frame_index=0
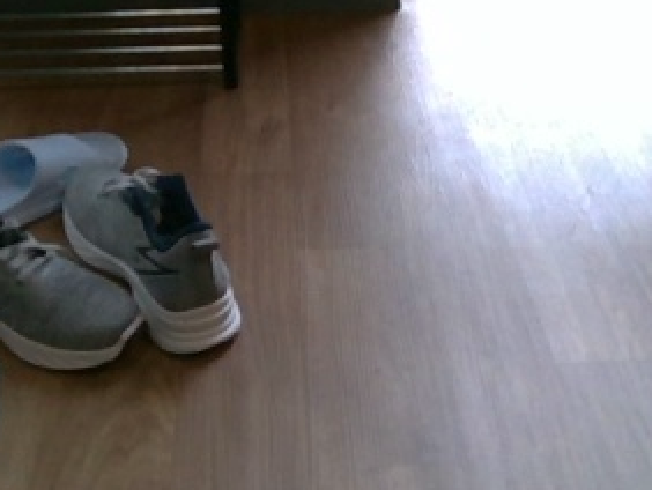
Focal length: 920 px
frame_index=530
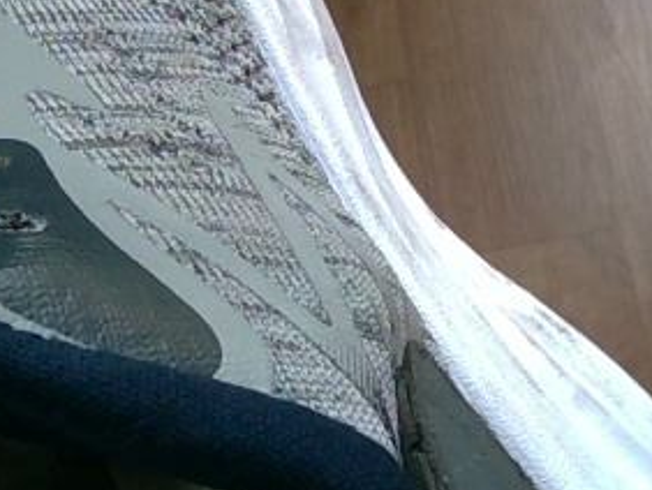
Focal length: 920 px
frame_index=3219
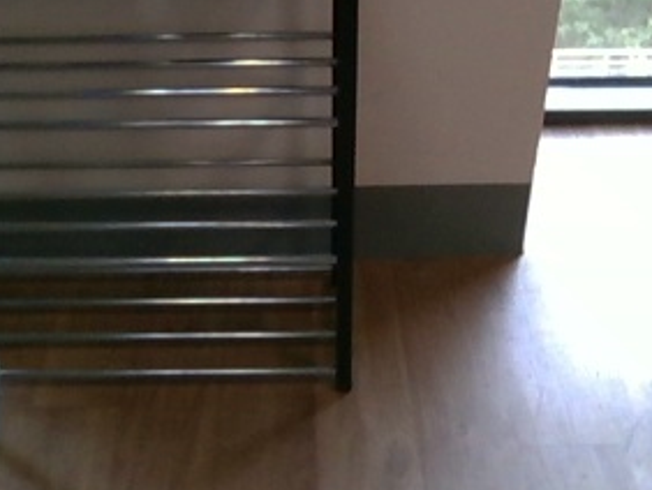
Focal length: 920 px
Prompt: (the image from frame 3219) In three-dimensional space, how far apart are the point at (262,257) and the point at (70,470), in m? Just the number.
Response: 0.323

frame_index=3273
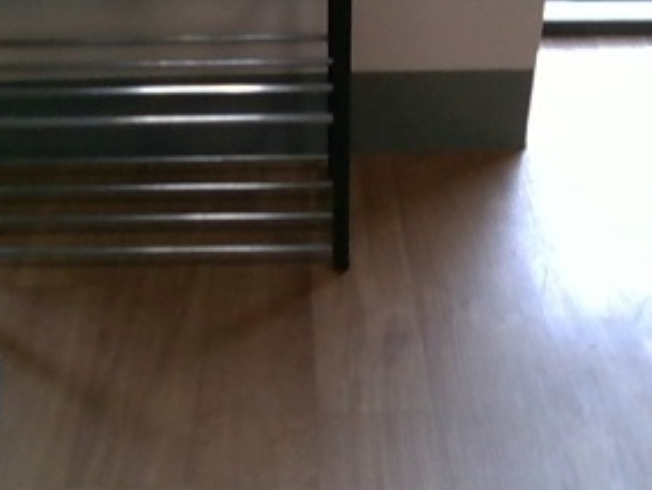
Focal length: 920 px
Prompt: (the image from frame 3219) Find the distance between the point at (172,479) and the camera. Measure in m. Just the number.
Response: 0.935

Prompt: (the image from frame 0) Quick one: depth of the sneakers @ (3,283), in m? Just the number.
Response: 0.803

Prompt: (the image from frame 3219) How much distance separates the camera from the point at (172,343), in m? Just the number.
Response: 1.068

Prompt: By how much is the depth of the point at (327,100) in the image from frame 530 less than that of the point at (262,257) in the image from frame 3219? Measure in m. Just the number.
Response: 0.950

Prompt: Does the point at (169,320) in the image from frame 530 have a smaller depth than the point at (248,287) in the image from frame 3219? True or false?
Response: true

